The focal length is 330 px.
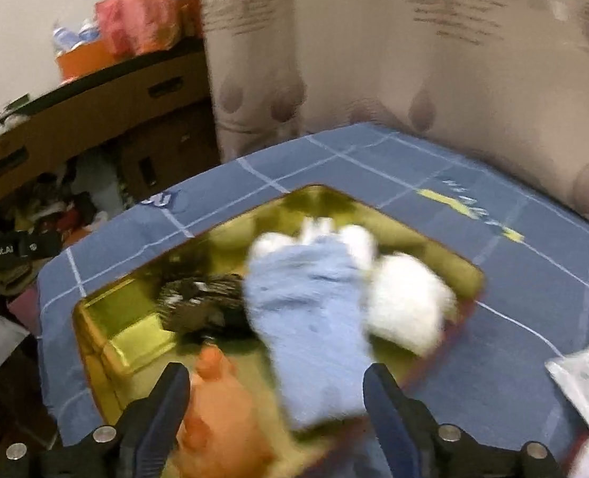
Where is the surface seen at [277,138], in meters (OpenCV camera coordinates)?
(-0.041, -0.255, 0.796)

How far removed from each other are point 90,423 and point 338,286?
0.612ft

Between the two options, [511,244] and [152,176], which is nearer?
[511,244]

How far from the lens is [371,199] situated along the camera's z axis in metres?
0.366

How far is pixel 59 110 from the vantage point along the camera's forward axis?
1.783 feet

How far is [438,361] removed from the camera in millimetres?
193

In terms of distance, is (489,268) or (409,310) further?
(489,268)

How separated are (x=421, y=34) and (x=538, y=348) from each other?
45.4 centimetres

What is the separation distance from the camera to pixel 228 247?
0.260 meters

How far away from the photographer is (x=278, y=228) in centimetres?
28.6

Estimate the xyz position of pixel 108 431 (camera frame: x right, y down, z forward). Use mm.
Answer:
(-49, 50, 65)

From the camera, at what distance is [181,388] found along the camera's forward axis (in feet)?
0.317

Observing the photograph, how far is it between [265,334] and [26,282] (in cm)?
94.1

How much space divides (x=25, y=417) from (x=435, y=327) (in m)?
1.000

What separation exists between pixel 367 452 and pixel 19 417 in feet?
3.125

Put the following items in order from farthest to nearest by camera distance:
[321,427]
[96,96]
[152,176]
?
[152,176] → [96,96] → [321,427]

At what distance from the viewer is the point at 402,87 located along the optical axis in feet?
1.616

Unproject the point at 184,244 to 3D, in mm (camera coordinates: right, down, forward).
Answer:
(-81, 3, 232)

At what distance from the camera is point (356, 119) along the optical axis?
0.616 meters

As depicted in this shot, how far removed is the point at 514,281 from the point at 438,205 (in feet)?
0.428

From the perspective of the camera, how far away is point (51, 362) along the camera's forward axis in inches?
7.78

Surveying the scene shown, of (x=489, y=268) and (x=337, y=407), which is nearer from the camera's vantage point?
(x=337, y=407)

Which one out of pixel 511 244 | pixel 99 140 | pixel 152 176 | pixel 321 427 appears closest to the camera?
pixel 321 427
